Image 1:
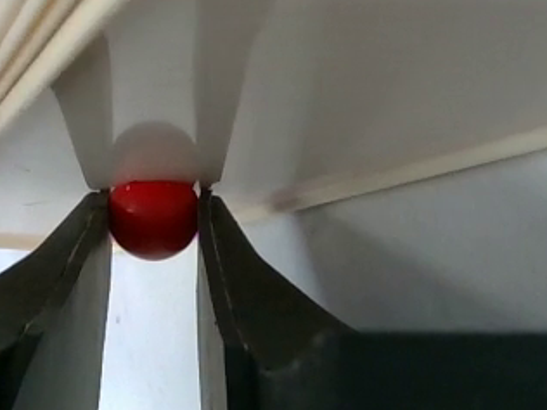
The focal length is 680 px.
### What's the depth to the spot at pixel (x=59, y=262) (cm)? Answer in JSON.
{"estimate_cm": 10.1}

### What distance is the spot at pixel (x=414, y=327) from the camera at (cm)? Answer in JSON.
{"estimate_cm": 12.8}

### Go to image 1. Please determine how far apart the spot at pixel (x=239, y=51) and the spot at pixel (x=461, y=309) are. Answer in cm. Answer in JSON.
{"estimate_cm": 6.3}

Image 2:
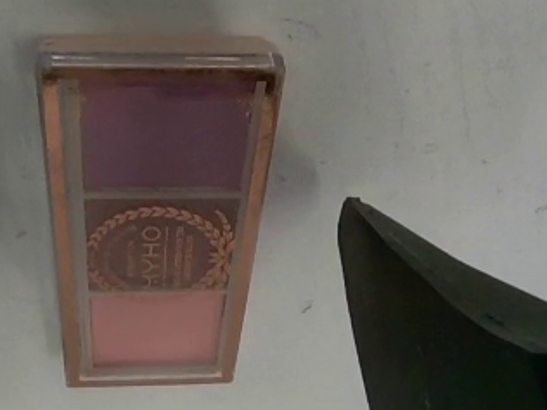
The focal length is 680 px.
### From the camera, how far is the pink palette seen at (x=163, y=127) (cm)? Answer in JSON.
{"estimate_cm": 13.4}

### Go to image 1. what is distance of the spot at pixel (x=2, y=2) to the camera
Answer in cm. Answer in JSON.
{"estimate_cm": 7.3}

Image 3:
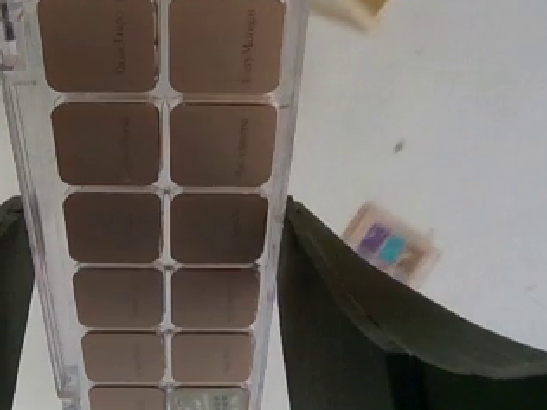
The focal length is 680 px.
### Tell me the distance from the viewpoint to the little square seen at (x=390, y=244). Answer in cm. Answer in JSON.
{"estimate_cm": 42.2}

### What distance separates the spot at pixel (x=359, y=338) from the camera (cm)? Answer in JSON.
{"estimate_cm": 8.2}

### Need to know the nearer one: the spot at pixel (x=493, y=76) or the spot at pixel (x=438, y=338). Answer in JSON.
{"estimate": "spot at pixel (x=438, y=338)"}

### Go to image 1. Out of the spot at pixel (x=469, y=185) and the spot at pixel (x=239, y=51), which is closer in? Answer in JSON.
{"estimate": "spot at pixel (x=239, y=51)"}

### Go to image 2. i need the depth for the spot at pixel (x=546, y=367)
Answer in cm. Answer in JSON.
{"estimate_cm": 7.1}

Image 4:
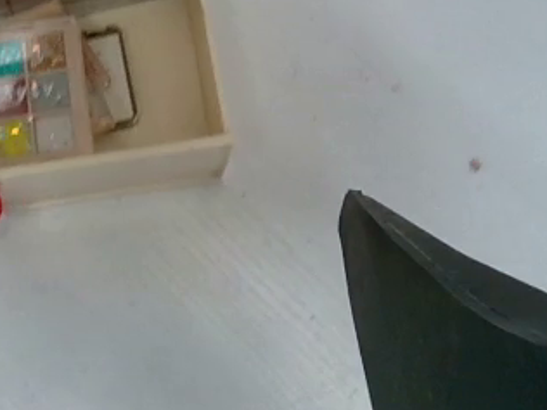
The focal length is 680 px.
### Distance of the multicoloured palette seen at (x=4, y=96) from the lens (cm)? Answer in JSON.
{"estimate_cm": 29.1}

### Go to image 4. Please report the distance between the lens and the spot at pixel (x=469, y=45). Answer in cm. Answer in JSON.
{"estimate_cm": 36.6}

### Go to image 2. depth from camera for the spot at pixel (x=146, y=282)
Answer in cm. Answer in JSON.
{"estimate_cm": 16.7}

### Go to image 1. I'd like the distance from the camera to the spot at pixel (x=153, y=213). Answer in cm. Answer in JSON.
{"estimate_cm": 13.4}

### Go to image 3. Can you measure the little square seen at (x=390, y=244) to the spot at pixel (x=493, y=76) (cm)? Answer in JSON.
{"estimate_cm": 11.7}

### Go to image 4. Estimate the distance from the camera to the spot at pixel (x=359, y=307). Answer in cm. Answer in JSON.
{"estimate_cm": 14.5}

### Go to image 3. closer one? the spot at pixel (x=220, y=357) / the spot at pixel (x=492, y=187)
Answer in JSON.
{"estimate": "spot at pixel (x=220, y=357)"}

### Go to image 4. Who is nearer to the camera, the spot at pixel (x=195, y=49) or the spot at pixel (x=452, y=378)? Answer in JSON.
{"estimate": "spot at pixel (x=452, y=378)"}

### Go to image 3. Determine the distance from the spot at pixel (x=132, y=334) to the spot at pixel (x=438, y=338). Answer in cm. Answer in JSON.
{"estimate_cm": 8.8}

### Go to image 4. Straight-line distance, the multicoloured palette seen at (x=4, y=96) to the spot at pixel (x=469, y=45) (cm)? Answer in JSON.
{"estimate_cm": 23.9}

